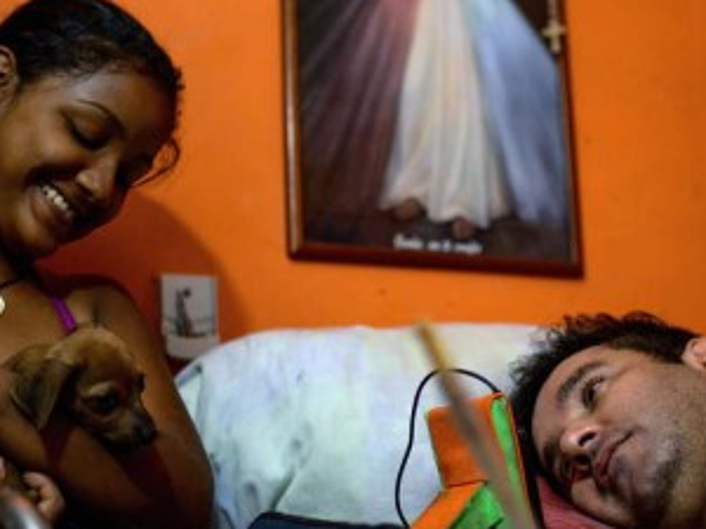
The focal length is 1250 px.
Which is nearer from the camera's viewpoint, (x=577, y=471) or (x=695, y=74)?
(x=577, y=471)

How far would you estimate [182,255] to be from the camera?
1992 millimetres

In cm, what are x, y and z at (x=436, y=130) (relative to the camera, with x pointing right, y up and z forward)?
(14, 23, 216)

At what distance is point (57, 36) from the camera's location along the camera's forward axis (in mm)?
1606

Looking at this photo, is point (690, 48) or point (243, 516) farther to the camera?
point (690, 48)

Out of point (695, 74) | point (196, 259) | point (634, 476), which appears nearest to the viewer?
point (634, 476)

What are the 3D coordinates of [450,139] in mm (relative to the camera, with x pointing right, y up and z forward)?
(169, 216, 2165)

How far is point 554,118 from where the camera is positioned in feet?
7.42

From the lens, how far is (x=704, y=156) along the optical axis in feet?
7.94

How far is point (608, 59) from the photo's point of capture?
2.38 meters

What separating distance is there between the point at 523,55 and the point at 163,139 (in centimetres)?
86

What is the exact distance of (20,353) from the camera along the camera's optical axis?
1.43 meters

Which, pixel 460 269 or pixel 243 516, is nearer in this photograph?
pixel 243 516

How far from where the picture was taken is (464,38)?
2220 millimetres

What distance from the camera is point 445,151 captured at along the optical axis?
216cm

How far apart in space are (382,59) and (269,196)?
32 centimetres

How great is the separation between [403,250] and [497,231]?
7.1 inches

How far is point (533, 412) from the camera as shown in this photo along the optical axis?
67.7 inches

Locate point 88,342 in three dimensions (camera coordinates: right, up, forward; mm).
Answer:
(-282, -83, 1392)

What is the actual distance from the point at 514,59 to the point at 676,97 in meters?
0.39

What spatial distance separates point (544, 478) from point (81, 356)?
68 cm

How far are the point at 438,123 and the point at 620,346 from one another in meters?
0.61

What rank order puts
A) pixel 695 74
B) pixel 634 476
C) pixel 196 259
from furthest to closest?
pixel 695 74
pixel 196 259
pixel 634 476
